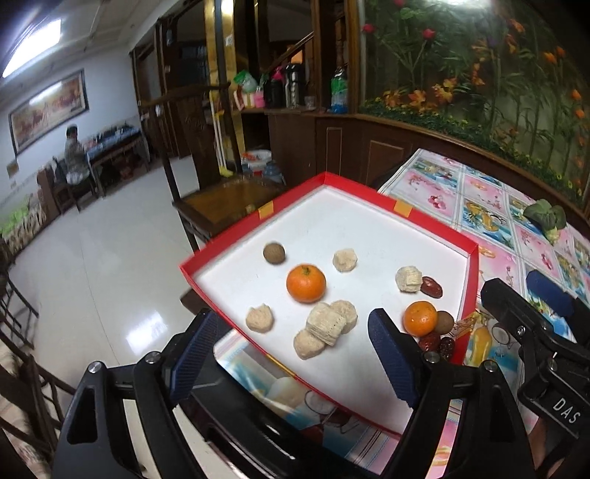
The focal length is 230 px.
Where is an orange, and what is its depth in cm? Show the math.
Position in the image: (306, 282)
Edges: (292, 269), (320, 298)
Size in the image = √((320 − 292)² + (298 − 269)²) = 40 px
Physical size ≈ 3.5 cm
Depth = focal length × physical size ÷ size in the image = 230 × 3.5 ÷ 40 = 20.1 cm
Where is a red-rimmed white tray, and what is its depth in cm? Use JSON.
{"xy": [330, 213], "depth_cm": 30.5}
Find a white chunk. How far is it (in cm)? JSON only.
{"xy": [259, 320], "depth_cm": 17.8}
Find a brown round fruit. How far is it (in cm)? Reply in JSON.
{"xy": [273, 253], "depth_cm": 22.7}
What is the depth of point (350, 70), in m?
1.038
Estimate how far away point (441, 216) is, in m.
0.327
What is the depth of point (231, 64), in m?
1.392
